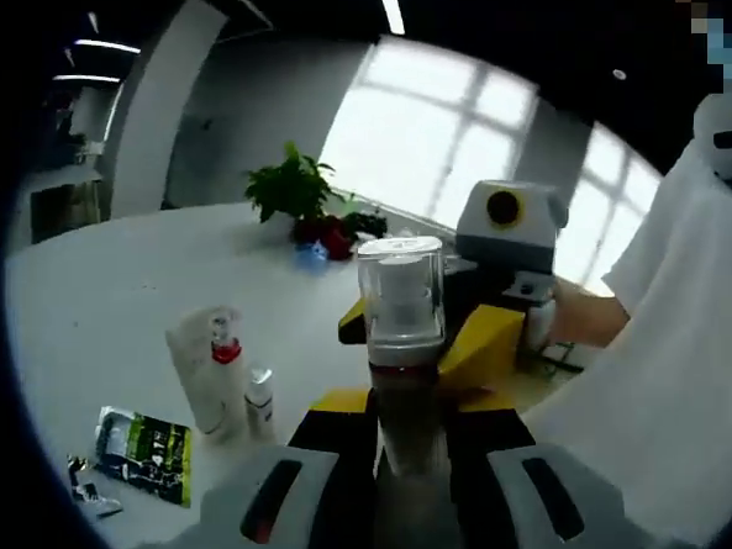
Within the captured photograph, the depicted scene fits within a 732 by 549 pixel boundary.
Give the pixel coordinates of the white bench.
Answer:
[106,293]

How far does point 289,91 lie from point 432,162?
1.639m

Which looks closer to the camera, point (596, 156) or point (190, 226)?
point (190, 226)

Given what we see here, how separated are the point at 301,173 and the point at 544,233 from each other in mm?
952

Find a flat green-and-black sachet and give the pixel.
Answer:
(143,447)

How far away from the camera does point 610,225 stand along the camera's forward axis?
1652 millimetres

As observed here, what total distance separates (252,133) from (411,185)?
176.1cm

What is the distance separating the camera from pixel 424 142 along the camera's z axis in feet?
6.674

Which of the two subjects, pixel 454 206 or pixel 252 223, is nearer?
pixel 252 223

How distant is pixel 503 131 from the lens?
179.4 centimetres

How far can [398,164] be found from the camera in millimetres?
2149

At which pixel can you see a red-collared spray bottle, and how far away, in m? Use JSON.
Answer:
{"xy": [226, 354], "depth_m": 0.247}

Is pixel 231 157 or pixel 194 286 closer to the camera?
pixel 194 286

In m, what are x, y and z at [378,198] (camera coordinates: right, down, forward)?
(0.101, -0.686, 2.279)

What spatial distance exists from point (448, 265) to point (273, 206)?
845 millimetres

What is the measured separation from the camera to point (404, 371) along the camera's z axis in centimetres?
8.3

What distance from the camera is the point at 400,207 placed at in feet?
7.411

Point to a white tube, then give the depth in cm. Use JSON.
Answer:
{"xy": [194, 367], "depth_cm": 19.6}

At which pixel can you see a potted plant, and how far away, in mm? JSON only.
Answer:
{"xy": [290, 190], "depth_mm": 909}

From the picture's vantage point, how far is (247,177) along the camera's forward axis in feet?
7.912

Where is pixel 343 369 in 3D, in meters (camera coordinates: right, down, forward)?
(-0.045, 0.177, 0.467)

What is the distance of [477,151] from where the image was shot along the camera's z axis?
1.925 metres

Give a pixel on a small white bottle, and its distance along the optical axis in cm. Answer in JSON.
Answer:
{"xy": [261, 399], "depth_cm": 25.0}
